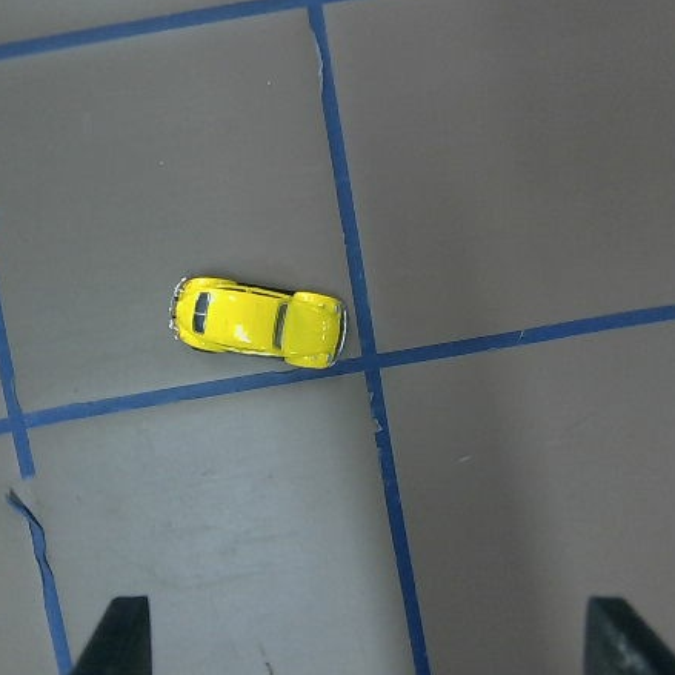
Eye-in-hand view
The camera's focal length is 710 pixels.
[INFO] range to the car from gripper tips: 293 millimeters
